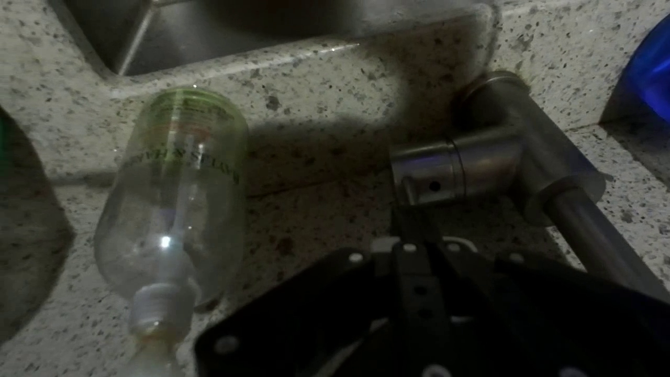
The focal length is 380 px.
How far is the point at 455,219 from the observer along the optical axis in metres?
0.286

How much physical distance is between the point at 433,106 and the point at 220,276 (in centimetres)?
19.5

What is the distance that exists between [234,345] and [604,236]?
196 millimetres

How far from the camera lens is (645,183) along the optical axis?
0.942 feet

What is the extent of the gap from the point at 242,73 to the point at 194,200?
0.098 meters

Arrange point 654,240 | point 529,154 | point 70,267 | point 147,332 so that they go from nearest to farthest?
point 147,332, point 529,154, point 654,240, point 70,267

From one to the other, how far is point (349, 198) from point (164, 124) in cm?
15.0

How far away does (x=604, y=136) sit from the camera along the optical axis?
0.324 metres

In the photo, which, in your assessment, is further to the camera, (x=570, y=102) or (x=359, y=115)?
(x=570, y=102)

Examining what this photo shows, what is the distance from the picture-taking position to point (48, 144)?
266mm

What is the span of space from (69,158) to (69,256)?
0.297 feet

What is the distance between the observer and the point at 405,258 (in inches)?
4.72

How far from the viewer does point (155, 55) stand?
0.283 meters

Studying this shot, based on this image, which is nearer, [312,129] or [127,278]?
[127,278]

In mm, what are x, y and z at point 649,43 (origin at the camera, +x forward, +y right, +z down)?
(282, 228, -107)

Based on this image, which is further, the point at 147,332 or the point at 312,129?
the point at 312,129

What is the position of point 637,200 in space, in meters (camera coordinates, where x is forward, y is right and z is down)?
(0.277, 0.216, 0.008)

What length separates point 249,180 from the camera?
31.6 centimetres

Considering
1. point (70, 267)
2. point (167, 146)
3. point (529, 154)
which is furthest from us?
point (70, 267)

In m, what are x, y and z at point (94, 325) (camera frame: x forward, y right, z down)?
(0.269, -0.170, 0.096)

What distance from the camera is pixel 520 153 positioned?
9.27 inches

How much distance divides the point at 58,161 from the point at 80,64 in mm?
84

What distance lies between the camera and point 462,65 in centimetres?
27.1
